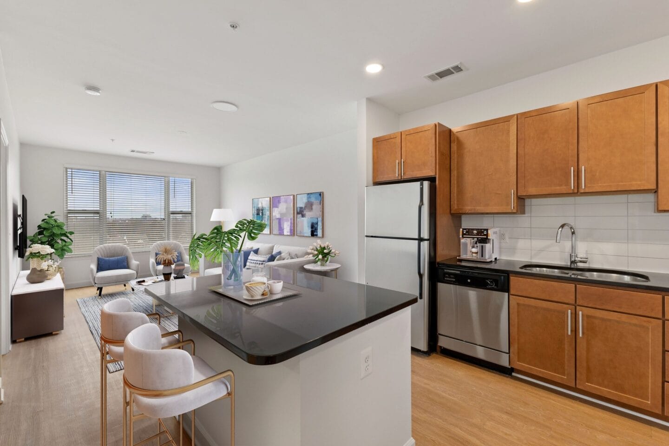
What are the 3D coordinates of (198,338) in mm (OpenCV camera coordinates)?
(-819, 696, 1856)

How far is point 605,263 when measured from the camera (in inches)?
101

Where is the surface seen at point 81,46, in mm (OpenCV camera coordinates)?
(-1965, -1369, 2393)

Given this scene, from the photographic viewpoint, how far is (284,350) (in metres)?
1.04

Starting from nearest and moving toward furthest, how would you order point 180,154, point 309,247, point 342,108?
point 342,108, point 309,247, point 180,154

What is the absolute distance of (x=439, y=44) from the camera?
7.83ft

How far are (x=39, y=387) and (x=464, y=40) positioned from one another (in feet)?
14.2

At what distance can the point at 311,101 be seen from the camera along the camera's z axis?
11.7 feet

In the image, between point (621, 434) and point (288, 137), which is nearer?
point (621, 434)

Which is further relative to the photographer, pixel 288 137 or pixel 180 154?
pixel 180 154

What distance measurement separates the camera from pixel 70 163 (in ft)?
19.3

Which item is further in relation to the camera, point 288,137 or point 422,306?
point 288,137

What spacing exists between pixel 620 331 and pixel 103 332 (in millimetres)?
3152

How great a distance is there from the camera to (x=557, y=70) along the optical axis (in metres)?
2.77

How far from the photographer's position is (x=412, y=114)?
3816 millimetres

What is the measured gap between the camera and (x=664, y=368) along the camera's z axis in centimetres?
193

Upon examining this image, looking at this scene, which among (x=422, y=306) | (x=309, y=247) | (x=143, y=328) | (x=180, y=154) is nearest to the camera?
(x=143, y=328)

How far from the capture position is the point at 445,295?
9.55 ft

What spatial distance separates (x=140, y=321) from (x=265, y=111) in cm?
300

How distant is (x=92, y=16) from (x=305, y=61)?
1487mm

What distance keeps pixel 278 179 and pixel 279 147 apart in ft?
2.01

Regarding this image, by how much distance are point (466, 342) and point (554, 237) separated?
124cm

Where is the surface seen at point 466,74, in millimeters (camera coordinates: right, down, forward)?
(1230, -1381, 2867)
